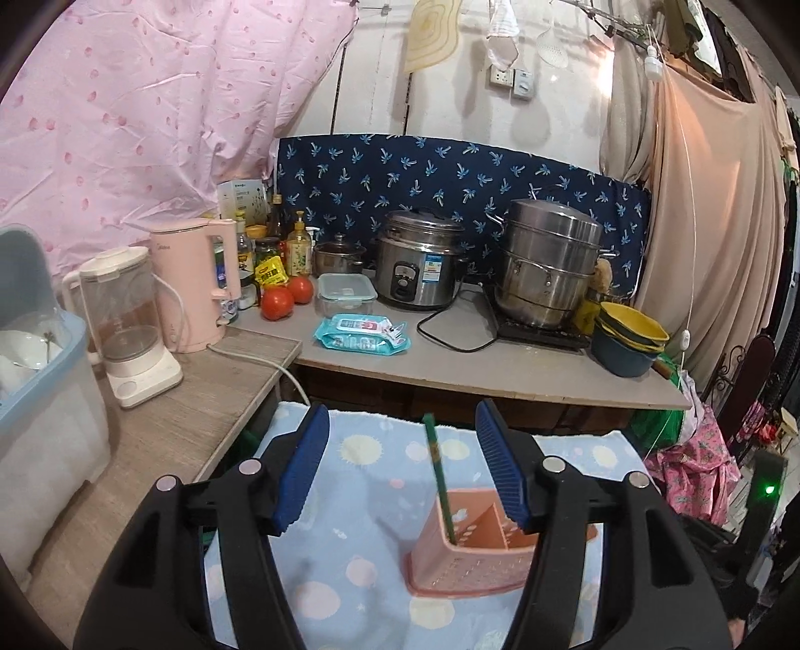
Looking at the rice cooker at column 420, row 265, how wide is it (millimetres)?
About 230 millimetres
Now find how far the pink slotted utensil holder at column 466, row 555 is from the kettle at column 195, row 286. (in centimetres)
About 57.1 centimetres
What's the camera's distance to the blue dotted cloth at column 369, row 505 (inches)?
About 13.5 inches
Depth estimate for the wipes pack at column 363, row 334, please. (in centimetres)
About 64.2 centimetres
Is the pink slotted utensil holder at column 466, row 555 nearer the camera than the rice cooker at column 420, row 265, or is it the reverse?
The pink slotted utensil holder
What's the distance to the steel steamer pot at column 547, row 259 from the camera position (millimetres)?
About 690 millimetres
